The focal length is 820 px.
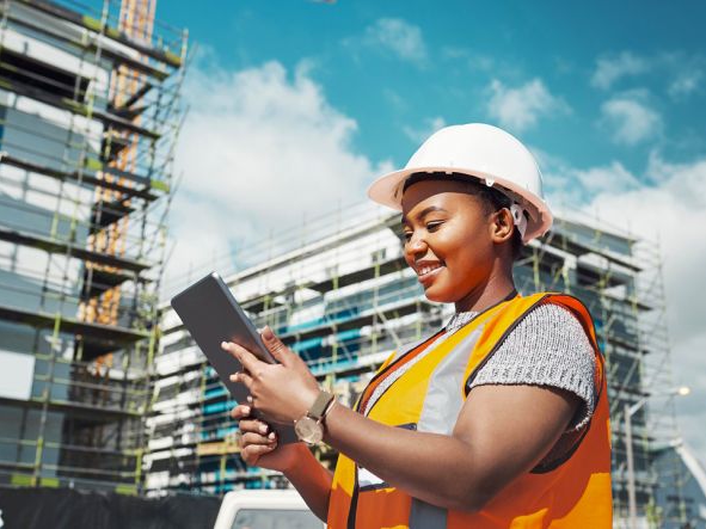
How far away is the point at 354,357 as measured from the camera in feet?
95.2

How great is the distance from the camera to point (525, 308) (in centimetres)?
145

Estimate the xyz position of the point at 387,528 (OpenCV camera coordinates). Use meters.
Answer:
(0.06, 0.45, 1.40)

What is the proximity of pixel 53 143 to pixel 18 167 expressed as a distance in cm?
135

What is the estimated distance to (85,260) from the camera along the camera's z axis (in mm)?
22035

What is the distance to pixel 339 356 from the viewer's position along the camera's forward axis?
29.4 meters

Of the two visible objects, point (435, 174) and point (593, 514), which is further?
point (435, 174)

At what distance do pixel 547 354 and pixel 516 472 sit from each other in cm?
20

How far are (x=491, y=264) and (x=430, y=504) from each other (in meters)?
0.58

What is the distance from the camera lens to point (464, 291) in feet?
5.76

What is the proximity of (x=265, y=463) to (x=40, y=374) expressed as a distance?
66.8 feet

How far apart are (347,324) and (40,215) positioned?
1169cm

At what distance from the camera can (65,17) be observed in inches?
894

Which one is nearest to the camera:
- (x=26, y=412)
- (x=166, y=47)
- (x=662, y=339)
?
(x=26, y=412)

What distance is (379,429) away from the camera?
51.5 inches

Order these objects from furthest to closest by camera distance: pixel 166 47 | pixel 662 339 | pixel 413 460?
pixel 662 339 → pixel 166 47 → pixel 413 460

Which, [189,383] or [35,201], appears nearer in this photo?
[35,201]

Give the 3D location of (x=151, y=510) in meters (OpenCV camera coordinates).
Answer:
(-2.40, 2.93, 9.85)

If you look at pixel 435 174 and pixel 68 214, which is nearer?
pixel 435 174

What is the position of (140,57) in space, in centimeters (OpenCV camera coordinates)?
(-626, -610, 2447)

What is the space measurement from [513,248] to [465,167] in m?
0.24

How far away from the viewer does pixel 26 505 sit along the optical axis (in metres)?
9.92

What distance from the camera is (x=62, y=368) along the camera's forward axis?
21.1 m
